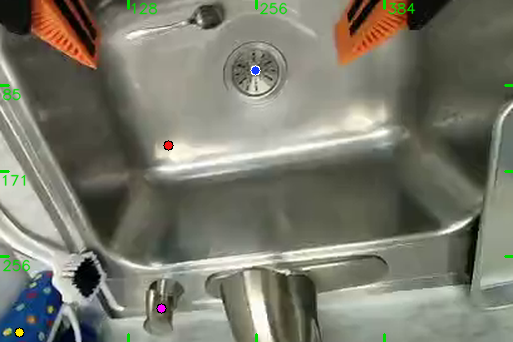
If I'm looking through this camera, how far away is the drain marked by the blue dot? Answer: around 53.2 centimeters
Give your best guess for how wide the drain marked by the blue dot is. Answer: around 10.8 centimeters
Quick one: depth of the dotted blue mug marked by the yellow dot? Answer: around 36.9 centimeters
